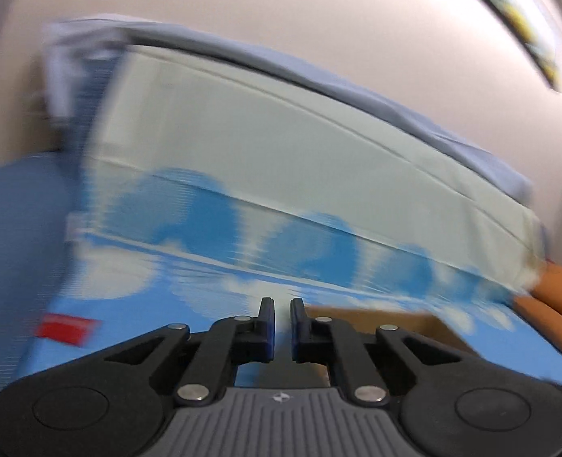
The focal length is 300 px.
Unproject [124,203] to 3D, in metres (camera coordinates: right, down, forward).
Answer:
(-0.286, -0.047, 0.498)

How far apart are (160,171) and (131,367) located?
503 millimetres

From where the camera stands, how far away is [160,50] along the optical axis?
18.70 inches

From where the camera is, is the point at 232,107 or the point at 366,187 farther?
the point at 366,187

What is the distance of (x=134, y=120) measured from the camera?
18.82 inches

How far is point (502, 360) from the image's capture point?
0.599 meters

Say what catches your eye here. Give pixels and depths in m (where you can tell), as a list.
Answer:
- box (393, 320)
- small red packet (67, 328): 0.313 m

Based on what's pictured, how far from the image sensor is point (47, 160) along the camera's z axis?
414mm

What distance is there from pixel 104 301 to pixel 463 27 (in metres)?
1.357

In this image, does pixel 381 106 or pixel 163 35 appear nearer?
pixel 163 35

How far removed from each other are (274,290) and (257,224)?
140mm

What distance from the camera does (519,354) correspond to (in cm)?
64.2

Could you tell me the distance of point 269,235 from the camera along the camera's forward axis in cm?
61.4

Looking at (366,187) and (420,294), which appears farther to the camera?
(420,294)

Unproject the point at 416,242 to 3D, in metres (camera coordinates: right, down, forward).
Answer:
(0.368, 0.038, 0.762)

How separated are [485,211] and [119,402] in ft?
3.623

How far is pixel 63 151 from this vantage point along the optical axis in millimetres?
432

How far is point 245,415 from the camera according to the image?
0.052 m
